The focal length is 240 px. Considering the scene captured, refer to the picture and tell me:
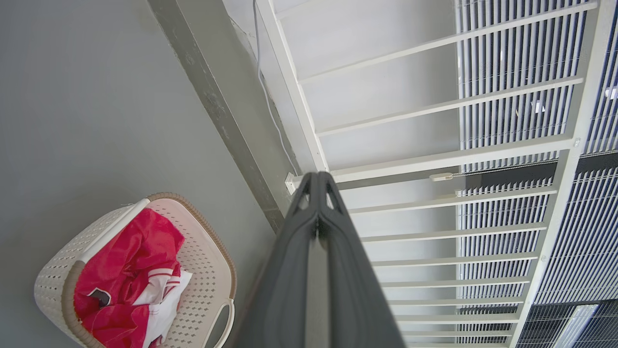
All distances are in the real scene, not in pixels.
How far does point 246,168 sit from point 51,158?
478mm

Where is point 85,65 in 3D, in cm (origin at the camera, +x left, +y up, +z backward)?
(39.8, 18.1, -40.2)

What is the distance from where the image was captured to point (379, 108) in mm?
972

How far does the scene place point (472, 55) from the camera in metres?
0.645

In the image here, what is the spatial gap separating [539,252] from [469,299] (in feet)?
1.459

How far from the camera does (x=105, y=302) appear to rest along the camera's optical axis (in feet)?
1.116

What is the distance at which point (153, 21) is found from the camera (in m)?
0.551

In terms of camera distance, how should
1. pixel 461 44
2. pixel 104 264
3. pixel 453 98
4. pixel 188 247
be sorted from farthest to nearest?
pixel 453 98
pixel 461 44
pixel 188 247
pixel 104 264

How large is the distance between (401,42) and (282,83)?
45.8 centimetres

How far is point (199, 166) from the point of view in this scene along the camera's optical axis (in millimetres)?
625

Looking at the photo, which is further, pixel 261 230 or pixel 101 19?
pixel 261 230

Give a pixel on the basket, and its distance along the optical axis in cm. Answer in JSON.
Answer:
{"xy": [212, 270], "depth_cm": 49.1}

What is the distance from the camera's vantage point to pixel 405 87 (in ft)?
2.980

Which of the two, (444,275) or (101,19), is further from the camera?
(444,275)

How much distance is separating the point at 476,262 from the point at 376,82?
891 millimetres

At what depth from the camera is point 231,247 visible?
691mm

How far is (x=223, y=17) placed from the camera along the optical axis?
714 mm

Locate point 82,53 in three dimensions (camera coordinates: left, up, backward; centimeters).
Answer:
(40.2, 20.2, -40.0)
